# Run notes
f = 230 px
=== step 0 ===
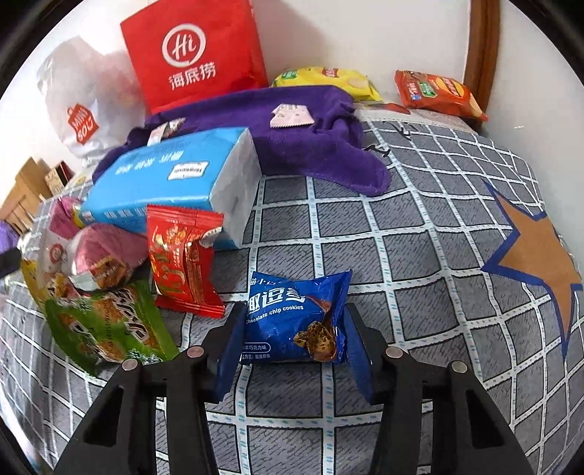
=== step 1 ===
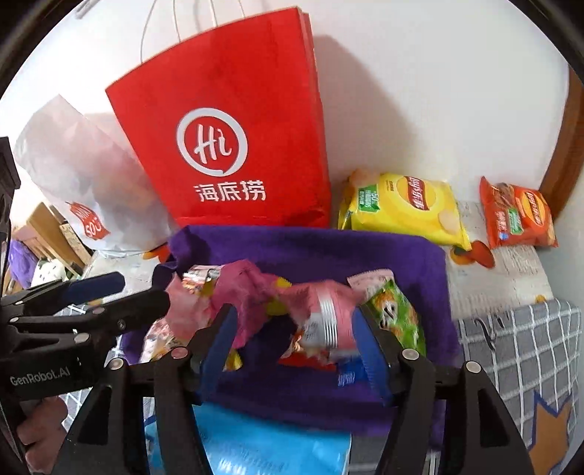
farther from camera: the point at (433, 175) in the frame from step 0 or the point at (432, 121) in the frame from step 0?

It's the point at (432, 121) in the frame from step 0.

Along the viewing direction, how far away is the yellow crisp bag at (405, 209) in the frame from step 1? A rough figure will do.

About 27 centimeters from the camera.

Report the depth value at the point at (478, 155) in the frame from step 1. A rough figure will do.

Somewhere near 26 centimeters.

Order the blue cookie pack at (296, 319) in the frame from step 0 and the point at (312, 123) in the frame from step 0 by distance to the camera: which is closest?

The blue cookie pack at (296, 319) in the frame from step 0 is the nearer one.

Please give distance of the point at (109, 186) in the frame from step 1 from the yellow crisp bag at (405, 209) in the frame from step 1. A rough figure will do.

Close to 41 centimeters.

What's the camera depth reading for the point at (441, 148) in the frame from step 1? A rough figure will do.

About 27 centimeters from the camera.

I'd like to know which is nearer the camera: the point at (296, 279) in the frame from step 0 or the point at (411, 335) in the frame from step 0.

The nearer one is the point at (411, 335) in the frame from step 0.

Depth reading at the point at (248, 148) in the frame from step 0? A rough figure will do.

Roughly 17 centimeters from the viewpoint.

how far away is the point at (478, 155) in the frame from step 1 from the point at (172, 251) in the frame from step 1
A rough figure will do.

Looks like 49 centimeters.

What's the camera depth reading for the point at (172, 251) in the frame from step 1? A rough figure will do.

Looks like 28 centimeters.

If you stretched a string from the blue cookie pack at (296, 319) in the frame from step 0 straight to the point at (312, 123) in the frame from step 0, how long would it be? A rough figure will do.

24 centimeters or so.

